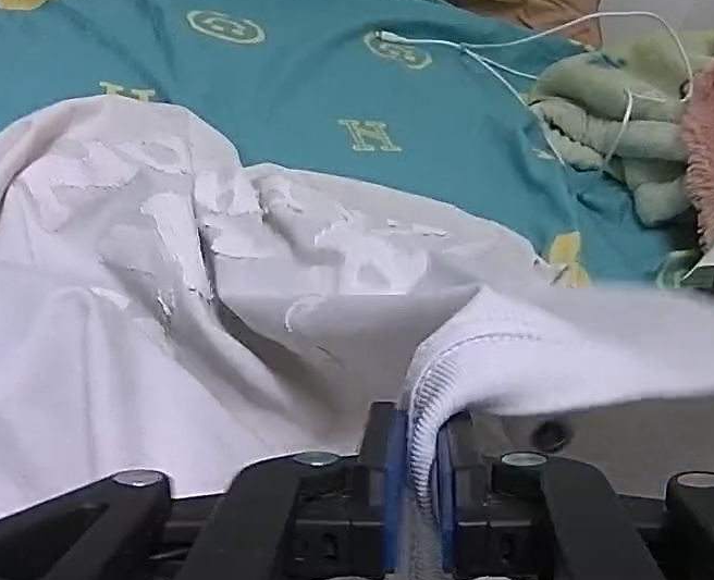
direct distance point (480, 145)–point (381, 173) (cm)	13.6
depth of point (554, 146) (cm)	78.7
depth reading for point (219, 409) (cm)	28.8
